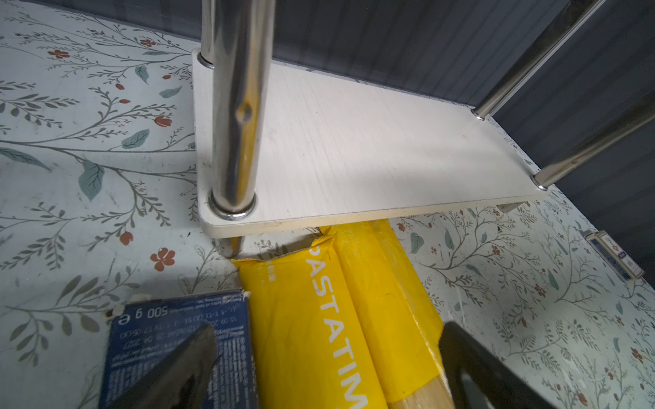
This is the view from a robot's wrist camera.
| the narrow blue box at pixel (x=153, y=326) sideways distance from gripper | left by 4 inches |
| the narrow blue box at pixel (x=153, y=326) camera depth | 5 inches |
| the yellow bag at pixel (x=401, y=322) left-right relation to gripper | right |
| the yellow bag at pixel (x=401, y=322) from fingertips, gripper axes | right by 2 inches, then down by 3 inches, then forward by 3 inches |
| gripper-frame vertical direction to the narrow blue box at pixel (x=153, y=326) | down |
